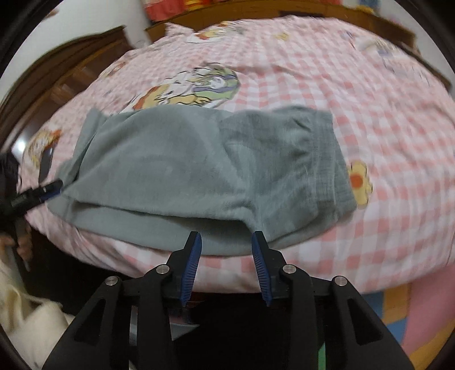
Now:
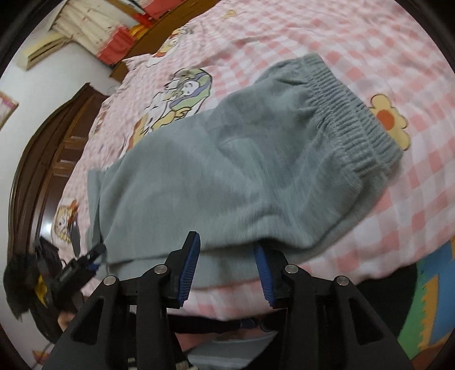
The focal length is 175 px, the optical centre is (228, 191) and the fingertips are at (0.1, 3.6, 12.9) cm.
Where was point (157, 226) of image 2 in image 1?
[142, 182]
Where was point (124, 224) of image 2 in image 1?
[108, 172]
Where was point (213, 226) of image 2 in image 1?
[197, 201]
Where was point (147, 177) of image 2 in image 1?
[150, 140]
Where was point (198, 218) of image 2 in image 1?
[184, 190]
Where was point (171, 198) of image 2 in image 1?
[166, 166]
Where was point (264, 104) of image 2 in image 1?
[275, 131]
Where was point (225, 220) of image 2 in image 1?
[210, 199]
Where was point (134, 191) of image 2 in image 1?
[132, 146]
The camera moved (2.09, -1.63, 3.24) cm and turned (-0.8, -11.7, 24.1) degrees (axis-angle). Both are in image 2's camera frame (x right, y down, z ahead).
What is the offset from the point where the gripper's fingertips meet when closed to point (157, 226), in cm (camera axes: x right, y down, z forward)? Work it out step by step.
In image 1: (142, 182)
Lens distortion: small
With the camera's turn undone = (142, 182) rotated by (0.8, 11.7, -24.1) degrees = (185, 207)
Parallax in x = 185 - 157 = 28 px
Pixels from centre = 185 - 228 = -43 px
Depth = (focal length × move right - pixels from centre × move ahead) / parallax = (175 × 2.09 - (-43) × 3.24) / 28 = (365.75 - (-139.32)) / 28 = 505.07 / 28 = 18.0 cm
Right of the camera ≈ -7.8 cm
Down from the camera ≈ 3.9 cm
Offset = (right, down, depth) - fingertips = (-7.8, 3.9, 18.0) - (0.1, 3.6, 12.9) = (-7.9, 0.3, 5.1) cm
Between the fingers? no
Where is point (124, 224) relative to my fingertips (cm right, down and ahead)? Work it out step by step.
In image 1: (108, 172)
Lens distortion: too large to triangulate
Depth ≈ 22.3 cm
Right of the camera ≈ -15.2 cm
Down from the camera ≈ 4.9 cm
Offset = (right, down, depth) - fingertips = (-15.2, 4.9, 22.3) - (0.1, 3.6, 12.9) = (-15.3, 1.3, 9.4) cm
Between the fingers? no
